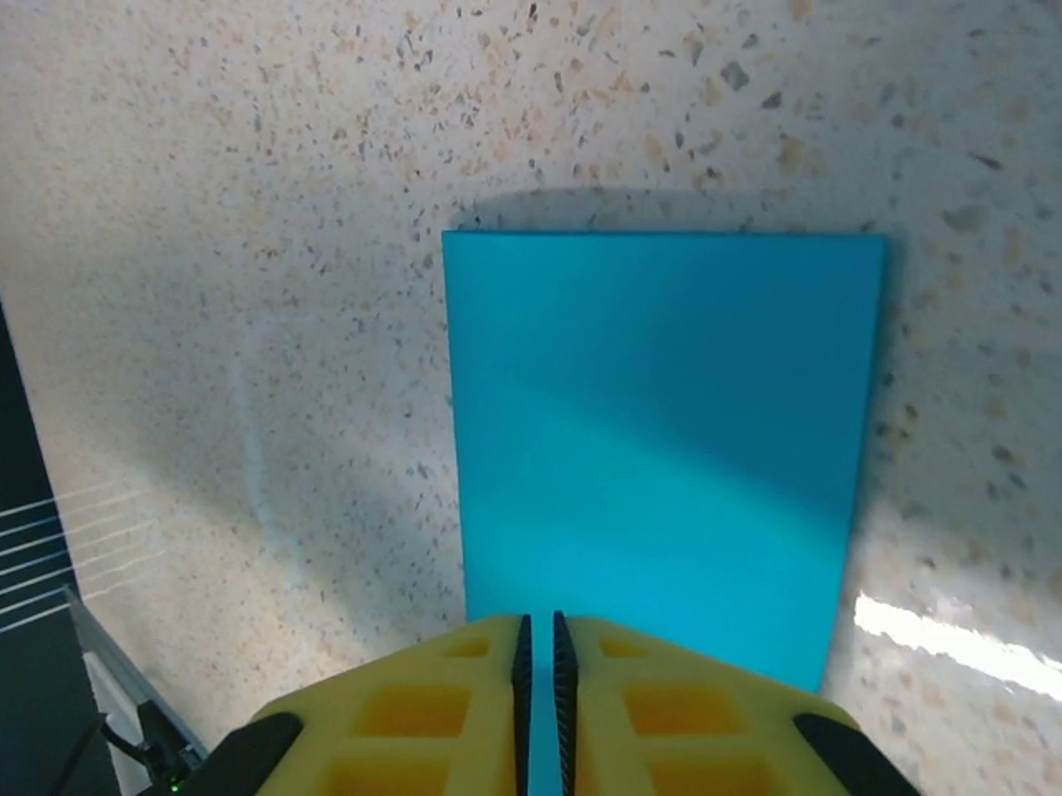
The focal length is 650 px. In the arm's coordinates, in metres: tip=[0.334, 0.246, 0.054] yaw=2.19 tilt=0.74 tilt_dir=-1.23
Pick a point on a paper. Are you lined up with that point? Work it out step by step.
Paper: pixel (664, 450)
Spot straight below the gripper: (688, 539)
Gap right in the picture ≈ -0.005 m
Gap up in the picture ≈ 0.017 m
Picture right, in the arm's axes = (cos(yaw), sin(yaw)) = (cos(2.19), sin(2.19)) = (-0.580, 0.814)
Picture up, in the arm's axes = (-sin(yaw), cos(yaw)) = (-0.814, -0.580)
Move = gap right × picture right + gap up × picture up = -0.005 × (-0.580, 0.814) + 0.017 × (-0.814, -0.580) = (-0.011, -0.014) m
Goal = tip + move = (0.334, 0.246) + (-0.011, -0.014) = (0.323, 0.232) m
Length of the move = √((-0.011)² + (-0.014)²) = 0.018 m
Lined up (within 0.02 m)? 0.018 < 0.02, so yes
